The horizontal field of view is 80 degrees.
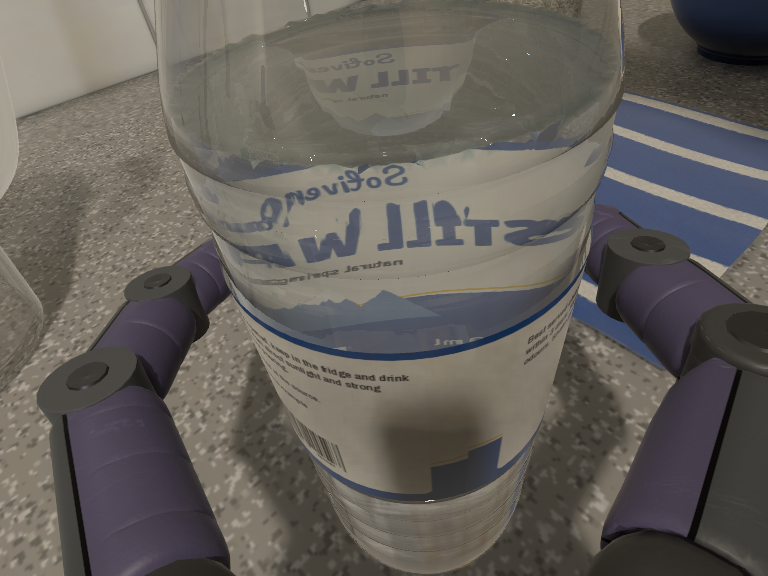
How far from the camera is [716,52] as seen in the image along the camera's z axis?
1.252ft

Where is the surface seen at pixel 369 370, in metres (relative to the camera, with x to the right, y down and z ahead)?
(-0.002, 0.011, 0.063)

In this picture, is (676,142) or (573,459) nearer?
(573,459)

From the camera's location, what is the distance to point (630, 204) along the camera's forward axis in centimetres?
25.8

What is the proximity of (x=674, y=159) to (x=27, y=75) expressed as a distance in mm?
554

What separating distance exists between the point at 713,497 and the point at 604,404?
12.8 centimetres

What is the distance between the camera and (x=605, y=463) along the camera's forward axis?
0.158m

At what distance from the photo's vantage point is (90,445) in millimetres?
72

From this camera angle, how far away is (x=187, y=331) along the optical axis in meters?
0.110

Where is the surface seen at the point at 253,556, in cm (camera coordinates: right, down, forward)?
(-4.2, 8.6, 14.8)

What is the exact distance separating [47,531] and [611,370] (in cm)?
21.6

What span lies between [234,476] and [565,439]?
12.1 cm

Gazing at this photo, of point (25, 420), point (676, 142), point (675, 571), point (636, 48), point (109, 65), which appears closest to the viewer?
point (675, 571)

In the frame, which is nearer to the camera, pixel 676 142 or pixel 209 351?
pixel 209 351

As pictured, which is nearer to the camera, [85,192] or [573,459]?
[573,459]

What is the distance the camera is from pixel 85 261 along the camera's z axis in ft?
0.890

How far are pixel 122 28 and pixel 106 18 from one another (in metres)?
0.016

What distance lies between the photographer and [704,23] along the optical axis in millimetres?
357

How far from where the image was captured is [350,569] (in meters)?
0.143

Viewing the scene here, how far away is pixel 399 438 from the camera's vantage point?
7.6 cm

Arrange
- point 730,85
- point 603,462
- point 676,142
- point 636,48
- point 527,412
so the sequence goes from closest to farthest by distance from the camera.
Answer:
point 527,412 → point 603,462 → point 676,142 → point 730,85 → point 636,48

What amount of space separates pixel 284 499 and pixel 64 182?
0.316 m

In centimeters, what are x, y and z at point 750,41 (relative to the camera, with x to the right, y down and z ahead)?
(27.7, -18.6, 34.8)
